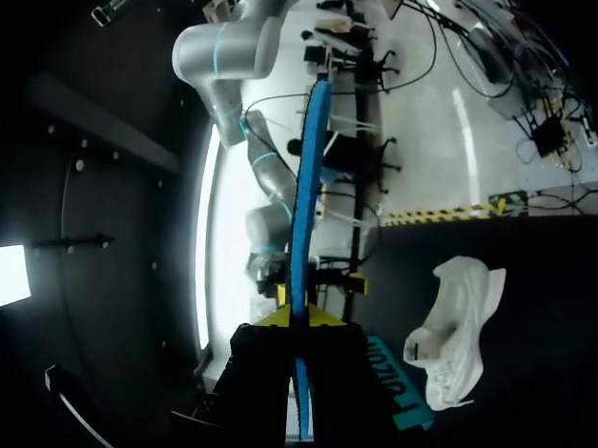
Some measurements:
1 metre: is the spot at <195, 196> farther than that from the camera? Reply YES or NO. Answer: YES
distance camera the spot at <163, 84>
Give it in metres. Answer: It's 2.130 metres away.
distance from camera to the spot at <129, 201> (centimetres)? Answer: Close to 203.8 centimetres.
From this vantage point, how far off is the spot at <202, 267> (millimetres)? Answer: Approximately 2882 millimetres.
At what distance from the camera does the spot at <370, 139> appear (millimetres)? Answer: Around 2814 millimetres.
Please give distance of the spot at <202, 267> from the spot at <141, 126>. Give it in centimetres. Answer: Approximately 240.6 centimetres.
